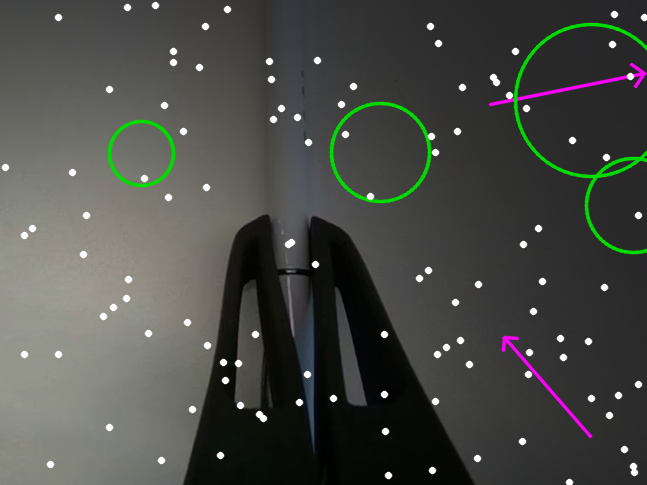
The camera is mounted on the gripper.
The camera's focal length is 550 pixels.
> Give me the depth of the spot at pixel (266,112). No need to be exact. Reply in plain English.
The camera is 137 mm from the spot at pixel (266,112).
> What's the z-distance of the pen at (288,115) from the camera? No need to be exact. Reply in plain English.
Approximately 132 mm.
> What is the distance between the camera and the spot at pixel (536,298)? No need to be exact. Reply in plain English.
Depth: 132 mm.
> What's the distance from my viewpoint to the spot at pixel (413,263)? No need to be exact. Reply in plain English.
I'd estimate 131 mm.
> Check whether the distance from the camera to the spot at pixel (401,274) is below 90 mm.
No.
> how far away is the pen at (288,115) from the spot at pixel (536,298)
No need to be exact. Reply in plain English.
71 mm or so.
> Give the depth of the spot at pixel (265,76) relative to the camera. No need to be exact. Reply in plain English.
Approximately 140 mm.
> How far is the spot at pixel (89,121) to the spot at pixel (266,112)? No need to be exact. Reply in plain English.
Somewhere around 44 mm.
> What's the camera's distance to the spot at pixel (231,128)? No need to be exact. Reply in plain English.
Approximately 136 mm.
